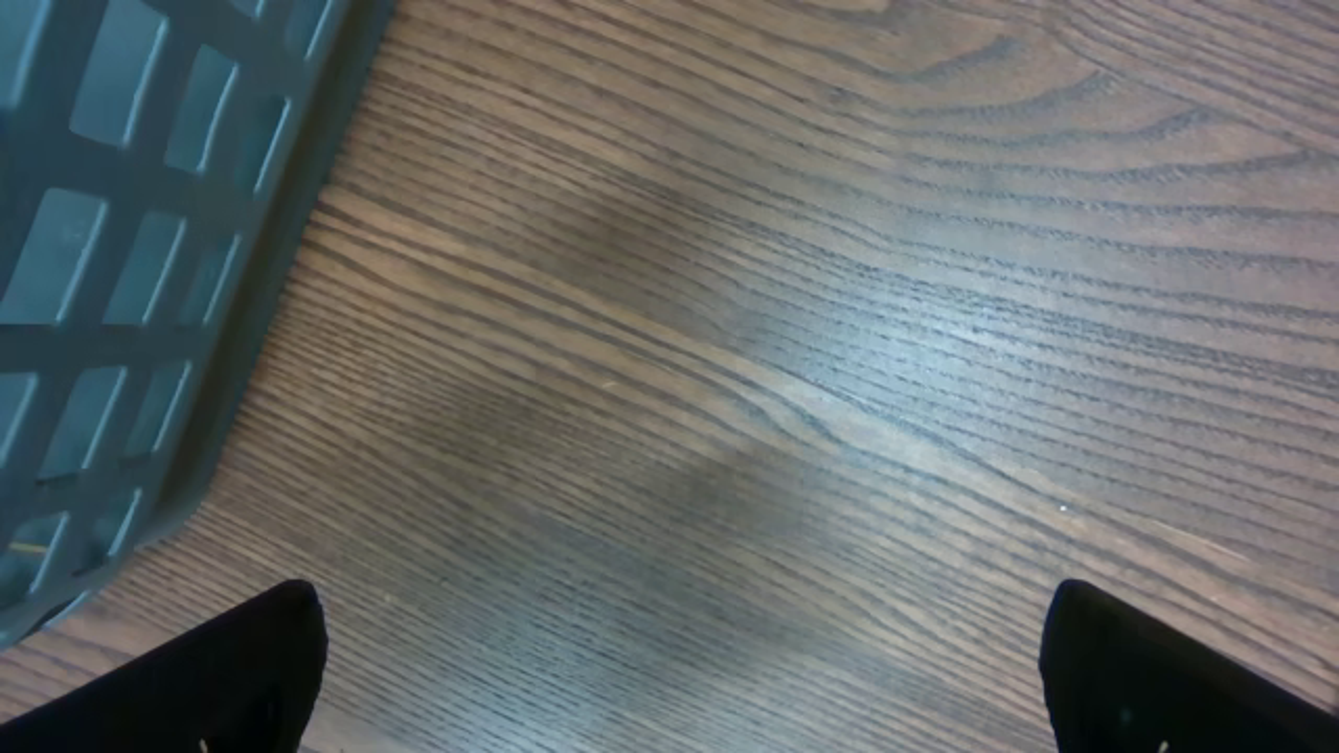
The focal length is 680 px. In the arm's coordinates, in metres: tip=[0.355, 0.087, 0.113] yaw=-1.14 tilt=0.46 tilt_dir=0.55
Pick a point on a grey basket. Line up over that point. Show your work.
Grey basket: at (178, 97)
Spot straight below the gripper: (692, 485)
Error right in the image: about -0.103 m
Error up in the image: about 0.090 m
Image right, in the arm's axes = (cos(yaw), sin(yaw)) = (cos(-1.14), sin(-1.14)) = (0.418, -0.909)
Image up, in the arm's axes = (-sin(yaw), cos(yaw)) = (0.909, 0.418)
Move = error right * image right + error up * image up = -0.103 * (0.418, -0.909) + 0.090 * (0.909, 0.418) = (0.039, 0.131) m
Target = tip + move = (0.355, 0.087) + (0.039, 0.131) = (0.394, 0.218) m
Distance to move = sqrt(0.039^2 + 0.131^2) = 0.137 m
Lined up before moving (within 0.02 m)? 0.137 >= 0.02, so no
